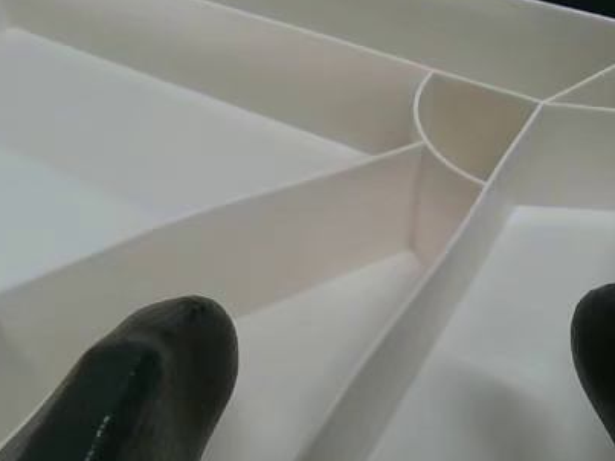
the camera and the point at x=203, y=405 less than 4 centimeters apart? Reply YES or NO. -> NO.
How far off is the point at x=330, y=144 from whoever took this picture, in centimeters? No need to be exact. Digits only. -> 21
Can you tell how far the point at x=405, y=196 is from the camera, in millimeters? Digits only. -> 169
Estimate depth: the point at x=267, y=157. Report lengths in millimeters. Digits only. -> 207
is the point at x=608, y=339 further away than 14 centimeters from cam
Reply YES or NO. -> NO.
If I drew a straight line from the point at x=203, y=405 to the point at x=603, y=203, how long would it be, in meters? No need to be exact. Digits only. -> 0.13
